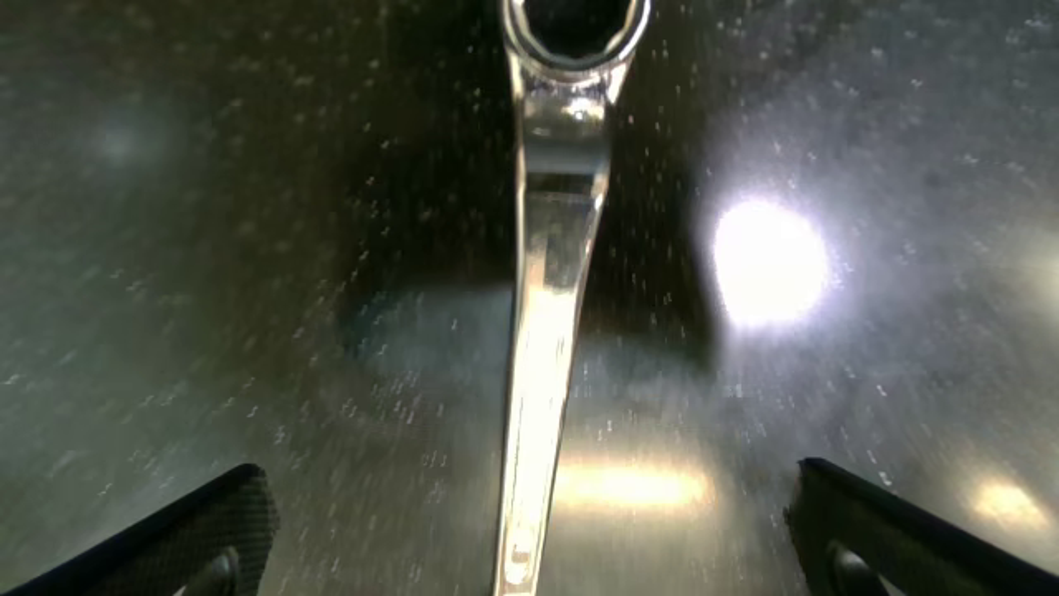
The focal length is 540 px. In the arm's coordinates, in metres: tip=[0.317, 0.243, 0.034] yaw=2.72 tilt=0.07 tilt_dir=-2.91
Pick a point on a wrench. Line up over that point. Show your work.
Wrench: pixel (548, 283)
Where the gripper would land: (520, 431)
Error right in the picture ~ 0.005 m
Error up in the picture ~ 0.035 m
Picture right, in the arm's axes = (cos(yaw), sin(yaw)) = (cos(2.72), sin(2.72)) = (-0.912, 0.409)
Picture up, in the arm's axes = (-sin(yaw), cos(yaw)) = (-0.409, -0.912)
Move = error right * picture right + error up * picture up = 0.005 * (-0.912, 0.409) + 0.035 * (-0.409, -0.912) = (-0.019, -0.030) m
Goal = tip + move = (0.317, 0.243) + (-0.019, -0.030) = (0.298, 0.213) m
Length of the move = sqrt((-0.019)**2 + (-0.030)**2) = 0.036 m
Lined up to begin with (within 0.02 m)? 0.036 >= 0.02, so no
